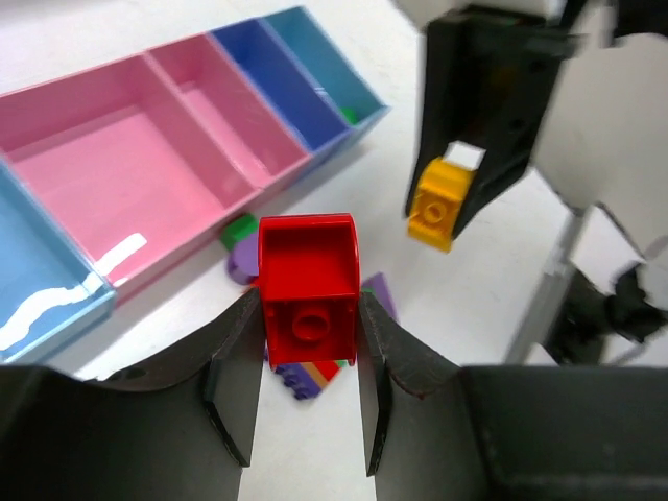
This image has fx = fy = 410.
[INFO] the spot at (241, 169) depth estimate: 14.7 inches.
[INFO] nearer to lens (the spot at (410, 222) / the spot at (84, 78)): The spot at (410, 222).
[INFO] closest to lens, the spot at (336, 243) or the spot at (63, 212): The spot at (336, 243).
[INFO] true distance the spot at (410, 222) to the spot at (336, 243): 6.4 inches.
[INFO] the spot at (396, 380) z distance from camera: 2.7 inches.
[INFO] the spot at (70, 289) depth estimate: 13.2 inches.
